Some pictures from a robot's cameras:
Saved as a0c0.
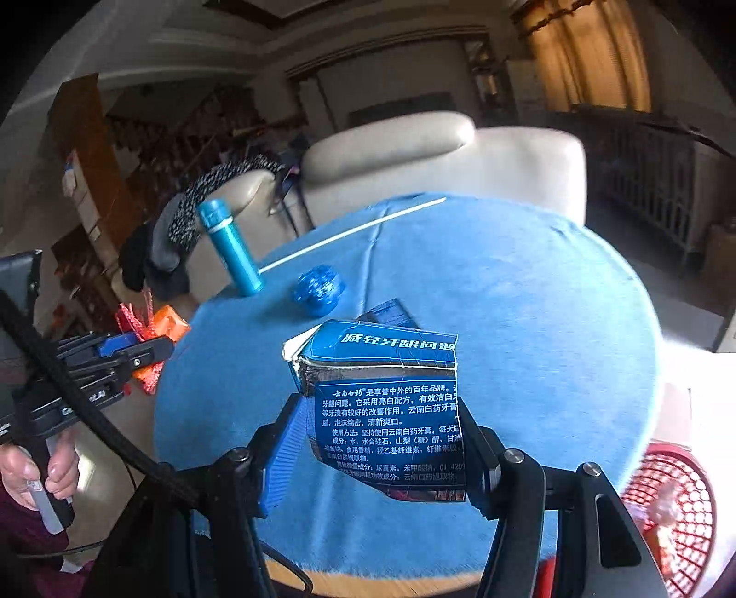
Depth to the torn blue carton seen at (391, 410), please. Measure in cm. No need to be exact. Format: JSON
{"estimate_cm": 10}
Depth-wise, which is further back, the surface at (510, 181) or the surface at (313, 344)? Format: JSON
{"estimate": "surface at (510, 181)"}
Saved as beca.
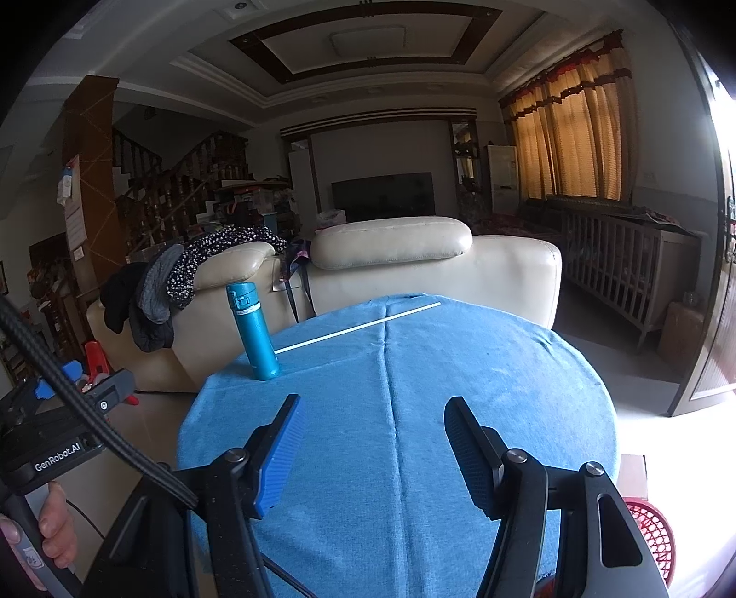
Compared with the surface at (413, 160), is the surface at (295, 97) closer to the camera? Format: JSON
{"estimate": true}
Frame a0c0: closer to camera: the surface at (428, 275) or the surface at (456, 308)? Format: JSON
{"estimate": "surface at (456, 308)"}
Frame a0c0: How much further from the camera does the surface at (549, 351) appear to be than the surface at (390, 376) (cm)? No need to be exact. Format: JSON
{"estimate_cm": 15}
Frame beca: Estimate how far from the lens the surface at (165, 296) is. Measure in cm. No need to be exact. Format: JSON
{"estimate_cm": 88}
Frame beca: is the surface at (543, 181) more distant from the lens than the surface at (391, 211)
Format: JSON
{"estimate": false}
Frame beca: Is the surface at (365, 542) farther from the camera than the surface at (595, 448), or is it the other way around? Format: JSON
{"estimate": "surface at (595, 448)"}
